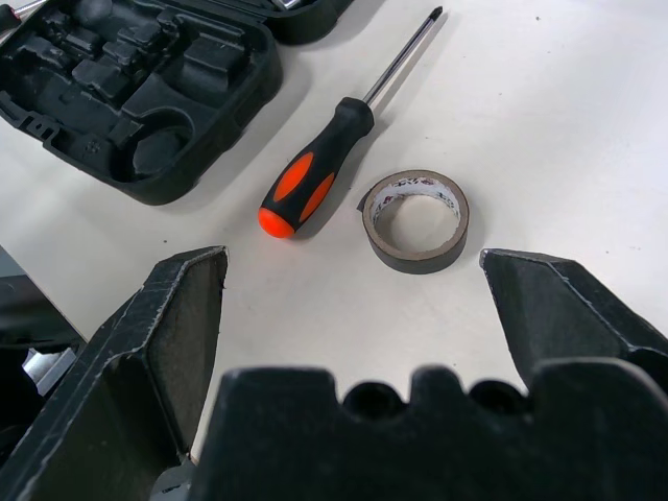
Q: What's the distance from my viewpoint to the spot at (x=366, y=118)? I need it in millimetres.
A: 233 mm
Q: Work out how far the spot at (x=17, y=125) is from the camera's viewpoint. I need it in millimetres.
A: 283 mm
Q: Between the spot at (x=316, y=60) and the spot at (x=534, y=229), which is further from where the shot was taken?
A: the spot at (x=316, y=60)
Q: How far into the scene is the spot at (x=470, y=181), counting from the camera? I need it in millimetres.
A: 208 mm
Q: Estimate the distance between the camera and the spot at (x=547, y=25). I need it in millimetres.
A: 235 mm
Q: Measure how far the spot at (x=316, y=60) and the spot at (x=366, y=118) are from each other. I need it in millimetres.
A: 67 mm
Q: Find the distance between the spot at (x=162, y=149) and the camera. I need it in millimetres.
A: 256 mm
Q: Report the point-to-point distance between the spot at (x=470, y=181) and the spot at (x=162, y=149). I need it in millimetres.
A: 182 mm
